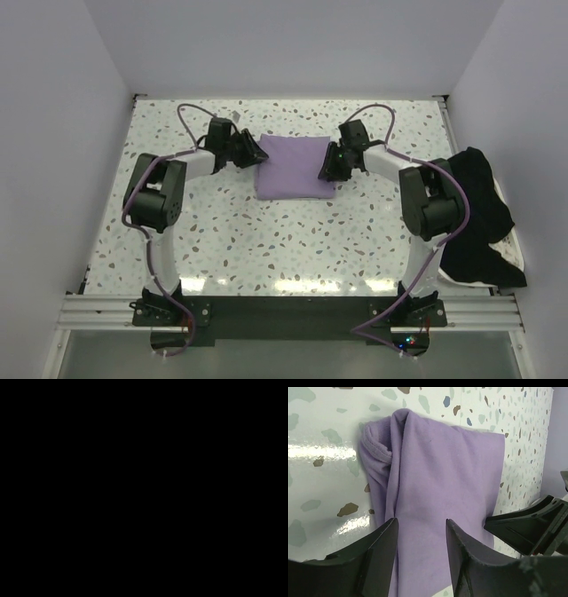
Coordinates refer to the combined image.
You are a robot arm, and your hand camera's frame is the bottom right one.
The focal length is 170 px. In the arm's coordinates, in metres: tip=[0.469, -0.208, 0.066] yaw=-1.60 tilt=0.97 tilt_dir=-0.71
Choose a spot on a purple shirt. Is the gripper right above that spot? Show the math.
Purple shirt: at (437, 474)
Spot straight below the gripper: (402, 514)
Offset right in the picture ~ 0.047 m
Offset up in the picture ~ 0.038 m
Picture right, in the arm's axes = (cos(yaw), sin(yaw)) = (cos(-1.60), sin(-1.60)) = (-0.029, -1.000)
Picture up, in the arm's axes = (-sin(yaw), cos(yaw)) = (1.000, -0.029)
Move = offset right * picture right + offset up * picture up = 0.047 * (-0.029, -1.000) + 0.038 * (1.000, -0.029) = (0.037, -0.048) m
New position = tip + move = (0.469, -0.208) + (0.037, -0.048) = (0.506, -0.256) m
Length of the move = sqrt(0.037**2 + (-0.048)**2) = 0.061 m
Lined up (within 0.02 m)? 0.061 >= 0.02, so no
